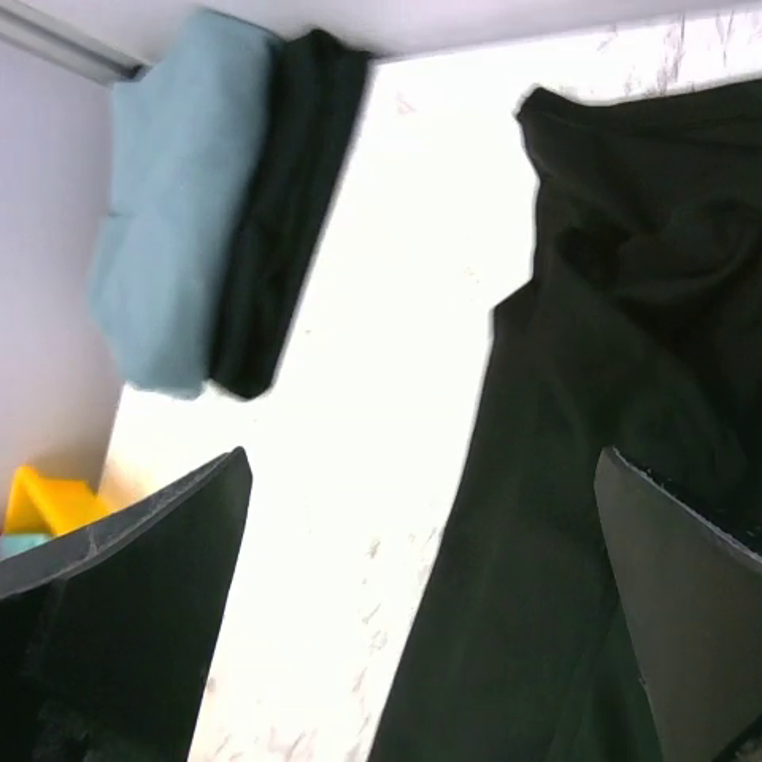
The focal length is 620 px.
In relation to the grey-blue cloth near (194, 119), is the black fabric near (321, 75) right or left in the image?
Right
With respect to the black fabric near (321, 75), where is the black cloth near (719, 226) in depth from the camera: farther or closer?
Closer
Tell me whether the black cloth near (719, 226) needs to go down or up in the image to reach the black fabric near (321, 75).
Up
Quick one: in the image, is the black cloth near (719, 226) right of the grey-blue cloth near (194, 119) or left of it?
Right
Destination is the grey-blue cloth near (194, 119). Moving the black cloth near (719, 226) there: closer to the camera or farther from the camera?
Farther
